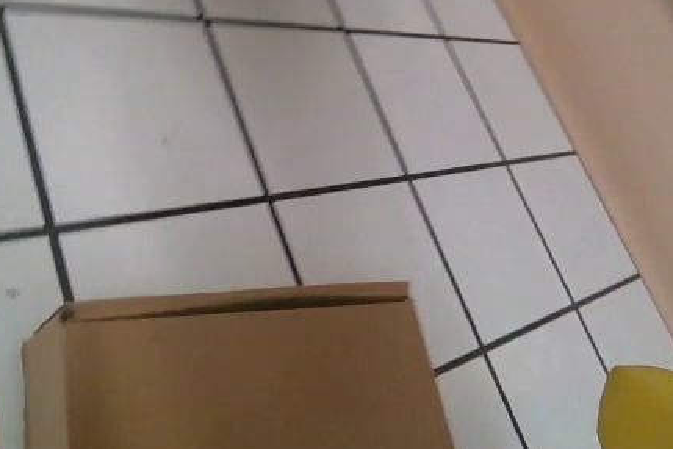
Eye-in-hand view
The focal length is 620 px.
> fingertips to the closed box at (249, 421) under 5.5 centimeters?
a: Yes b: No
b
